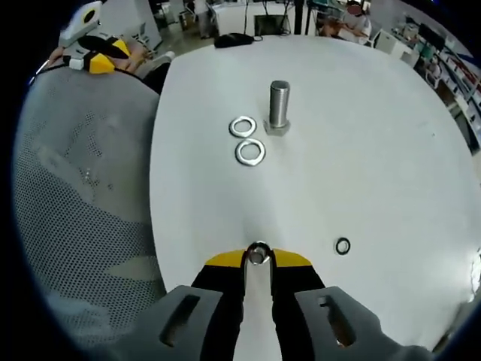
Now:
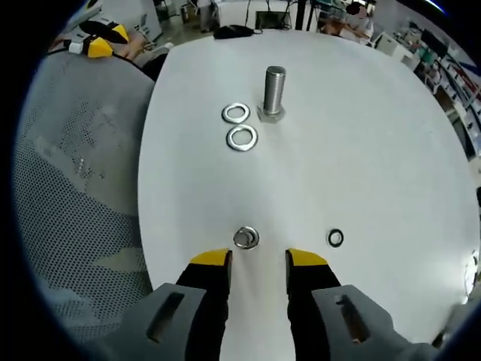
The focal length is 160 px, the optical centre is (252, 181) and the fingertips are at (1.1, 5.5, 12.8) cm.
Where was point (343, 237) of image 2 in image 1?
[350, 245]
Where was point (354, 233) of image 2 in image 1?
[359, 240]
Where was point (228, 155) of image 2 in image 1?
[237, 169]
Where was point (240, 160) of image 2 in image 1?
[250, 174]
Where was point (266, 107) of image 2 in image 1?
[272, 121]
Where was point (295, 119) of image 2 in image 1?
[301, 130]
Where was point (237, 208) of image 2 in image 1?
[246, 222]
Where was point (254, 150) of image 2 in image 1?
[262, 164]
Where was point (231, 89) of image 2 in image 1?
[236, 101]
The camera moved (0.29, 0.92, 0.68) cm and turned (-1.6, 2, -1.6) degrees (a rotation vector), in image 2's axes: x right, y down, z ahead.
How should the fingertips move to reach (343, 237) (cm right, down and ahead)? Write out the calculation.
Same point in image 1: (350, 245)
Lens distortion: too large to triangulate
Estimated depth ≈ 13.5 cm
Right of the camera ≈ 9.1 cm
Down from the camera ≈ 5.7 cm
From the fingertips = (right, down, depth) - fingertips = (9.1, 5.7, 13.5) - (1.1, 5.5, 12.8) = (8.0, 0.2, 0.7) cm
Between the fingers? no
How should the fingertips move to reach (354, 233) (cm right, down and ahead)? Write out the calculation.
Same point in image 1: (359, 240)
Lens distortion: too large to triangulate
Estimated depth ≈ 13.6 cm
Right of the camera ≈ 10.6 cm
Down from the camera ≈ 5.4 cm
From the fingertips = (right, down, depth) - fingertips = (10.6, 5.4, 13.6) - (1.1, 5.5, 12.8) = (9.5, -0.1, 0.8) cm
Between the fingers? no
